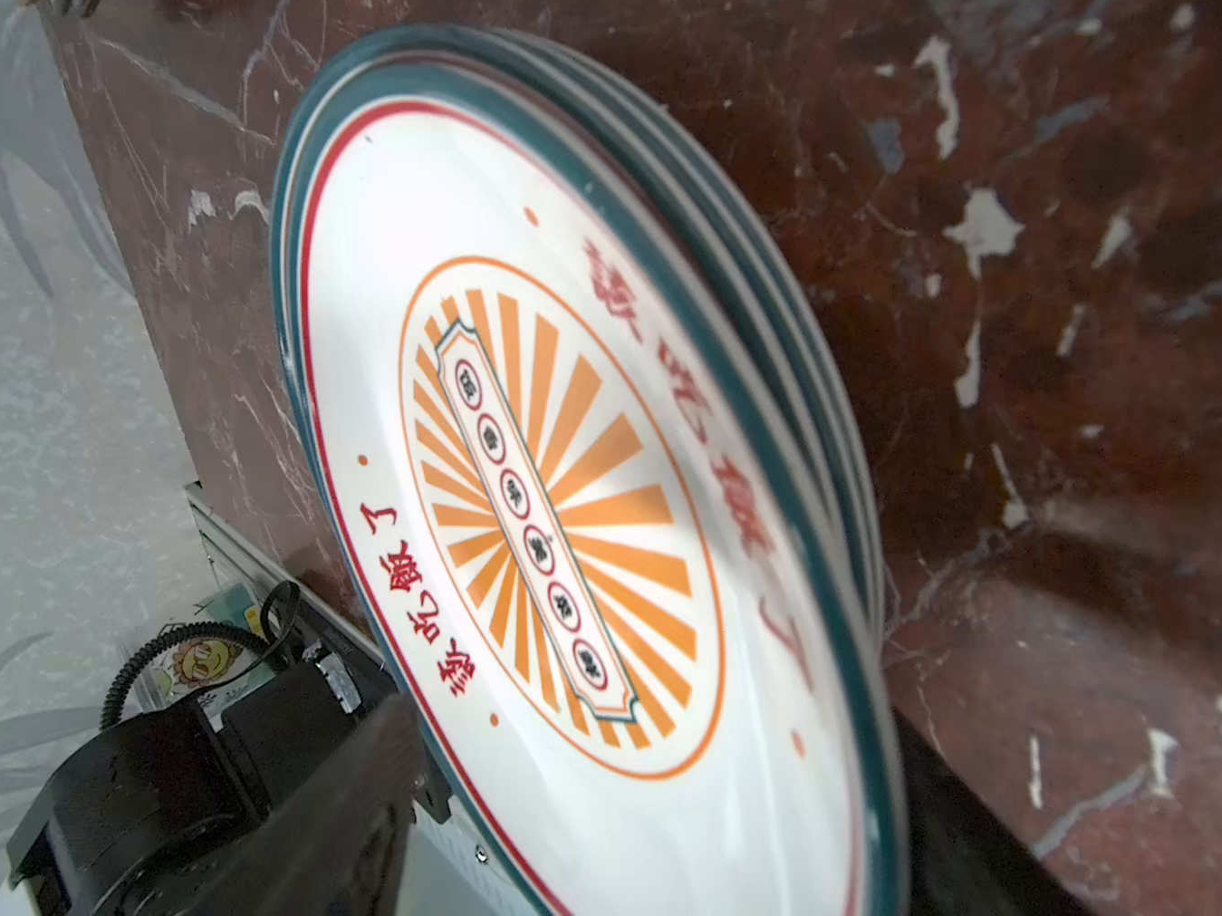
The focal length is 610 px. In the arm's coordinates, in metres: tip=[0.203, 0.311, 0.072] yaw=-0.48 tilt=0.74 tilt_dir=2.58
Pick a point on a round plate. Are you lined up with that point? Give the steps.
Round plate: pixel (572, 502)
Going straight down, the gripper lands at: (734, 603)
Gap right in the image ≈ -0.048 m
Gap up in the image ≈ -0.001 m
Image right, in the arm's axes = (cos(yaw), sin(yaw)) = (cos(-0.48), sin(-0.48)) = (0.887, -0.462)
Image up, in the arm's axes = (-sin(yaw), cos(yaw)) = (0.462, 0.887)
Move = gap right · image right + gap up · image up = -0.048 · (0.887, -0.462) + (-0.001) · (0.462, 0.887) = (-0.043, 0.021) m
Target = tip + move = (0.203, 0.311) + (-0.043, 0.021) = (0.160, 0.332) m
Distance to move = √((-0.043)² + 0.021²) = 0.048 m
Lined up (within 0.02 m)? 0.048 ≥ 0.02, so no
